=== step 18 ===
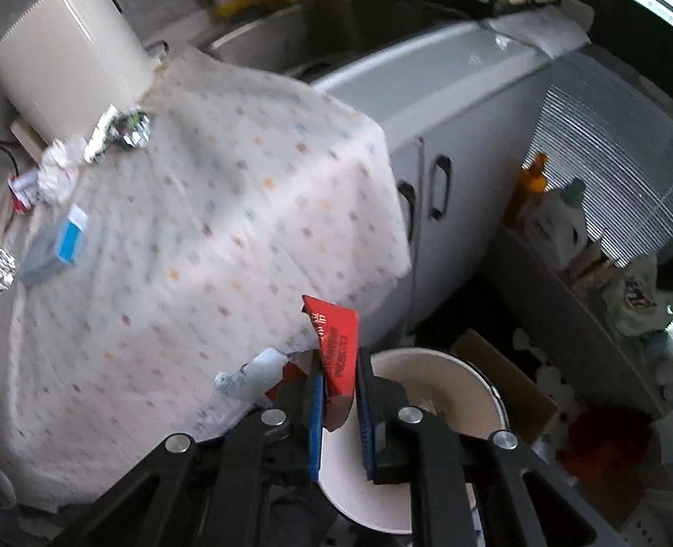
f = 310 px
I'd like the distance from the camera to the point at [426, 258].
0.540 m
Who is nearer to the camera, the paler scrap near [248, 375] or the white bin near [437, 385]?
the paler scrap
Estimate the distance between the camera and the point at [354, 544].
0.768 m
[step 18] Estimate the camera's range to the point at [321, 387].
0.094 m
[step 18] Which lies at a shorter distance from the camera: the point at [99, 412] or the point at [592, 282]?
the point at [99, 412]
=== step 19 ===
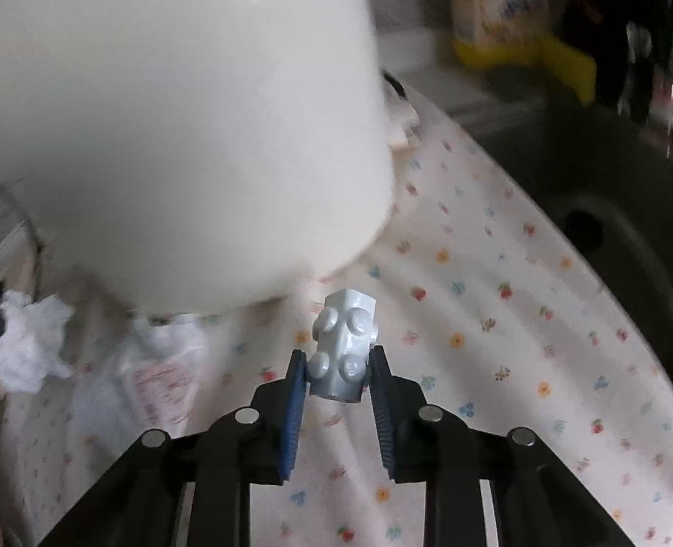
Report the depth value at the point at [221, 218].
0.116 m
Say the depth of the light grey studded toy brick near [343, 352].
0.108 m
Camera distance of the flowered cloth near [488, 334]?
0.136 m
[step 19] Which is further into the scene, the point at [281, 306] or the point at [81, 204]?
the point at [281, 306]
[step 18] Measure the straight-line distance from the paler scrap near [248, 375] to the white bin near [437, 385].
0.390 m
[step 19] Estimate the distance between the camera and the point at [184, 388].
0.151 m
